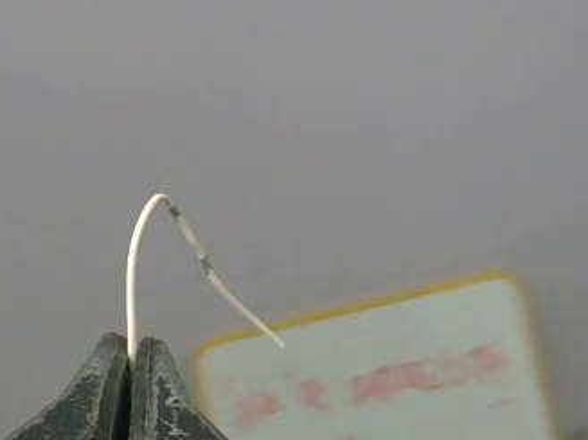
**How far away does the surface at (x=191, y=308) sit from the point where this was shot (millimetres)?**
about 758 millimetres

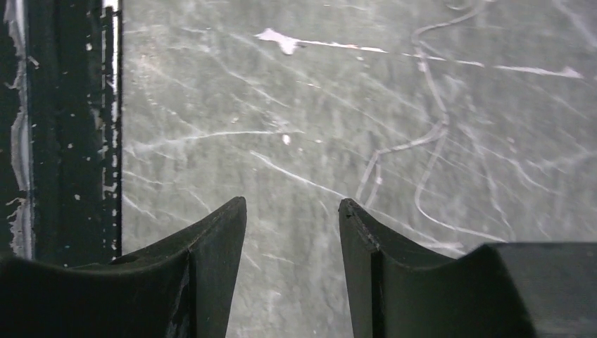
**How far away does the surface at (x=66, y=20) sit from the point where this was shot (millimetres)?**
about 227 millimetres

